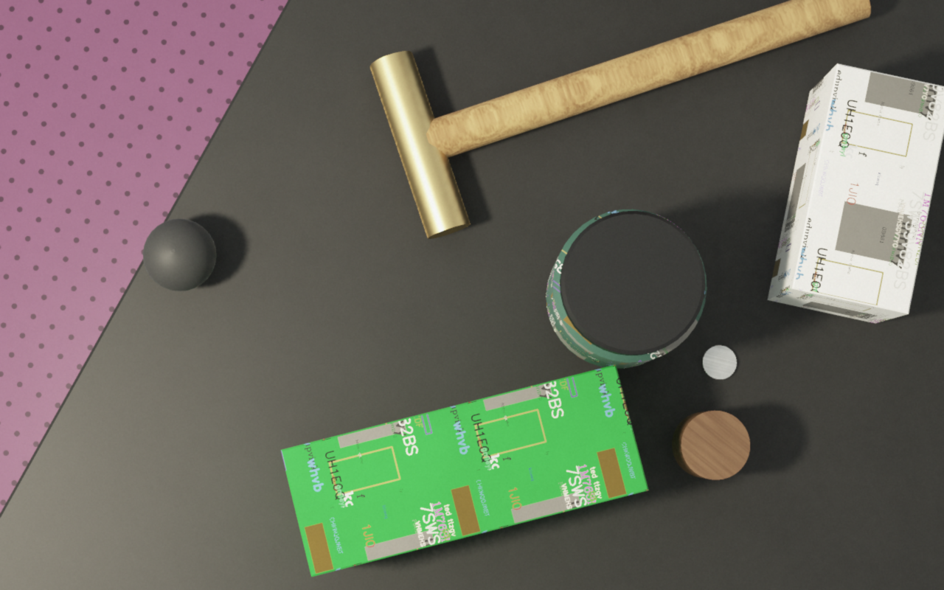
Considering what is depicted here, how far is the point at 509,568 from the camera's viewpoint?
0.972m

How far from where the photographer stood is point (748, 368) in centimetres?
98.2

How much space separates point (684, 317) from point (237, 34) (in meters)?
1.167

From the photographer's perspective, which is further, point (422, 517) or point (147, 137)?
point (147, 137)

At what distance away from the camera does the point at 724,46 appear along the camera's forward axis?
0.974 m

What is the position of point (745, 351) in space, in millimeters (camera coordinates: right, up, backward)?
(164, -34, -983)

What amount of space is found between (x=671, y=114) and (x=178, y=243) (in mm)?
306

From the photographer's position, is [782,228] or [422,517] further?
[782,228]

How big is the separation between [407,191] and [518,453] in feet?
0.603

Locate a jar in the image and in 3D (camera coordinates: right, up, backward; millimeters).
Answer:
(626, 289), at (83, 3, -879)

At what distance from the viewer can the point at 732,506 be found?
3.199ft

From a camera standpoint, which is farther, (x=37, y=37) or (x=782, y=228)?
(x=37, y=37)

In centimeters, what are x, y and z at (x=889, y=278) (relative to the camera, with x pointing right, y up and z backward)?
(23.2, 0.9, -91.0)

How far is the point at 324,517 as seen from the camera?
2.968 feet

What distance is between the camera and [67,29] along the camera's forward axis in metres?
1.930

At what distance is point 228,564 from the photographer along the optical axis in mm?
972

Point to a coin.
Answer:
(719,362)

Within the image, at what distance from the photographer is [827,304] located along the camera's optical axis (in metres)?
0.946

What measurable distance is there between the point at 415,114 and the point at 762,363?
256mm
